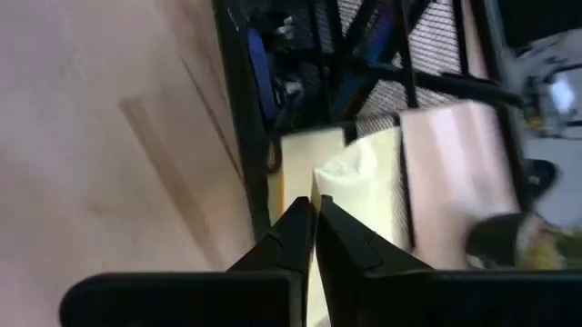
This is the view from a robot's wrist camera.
I need the actual distance from the point at [218, 168] to the point at [512, 113], not the on-screen one. [centimeters] A rough figure will do. Say it as you would aloud.
forty centimetres
how far behind the point at [154, 30], depth-wise, is the point at [476, 129]? [centimeters] A rough figure will do. Say it as you would aloud.
twenty centimetres
distance from the point at [476, 129] to the point at [43, 19]? [centimeters] A rough figure will do. Say it as you would aloud.
forty-three centimetres
How far into the scene is the point at [218, 168], counting from the camera? [centimeters] A rough figure will do. Say it as you would aloud.
nineteen centimetres
Taking depth into account, what's the distance between the point at [154, 30] and the point at [41, 54]? [centimeters] A rough figure will do. Say it as you would aloud.
six centimetres
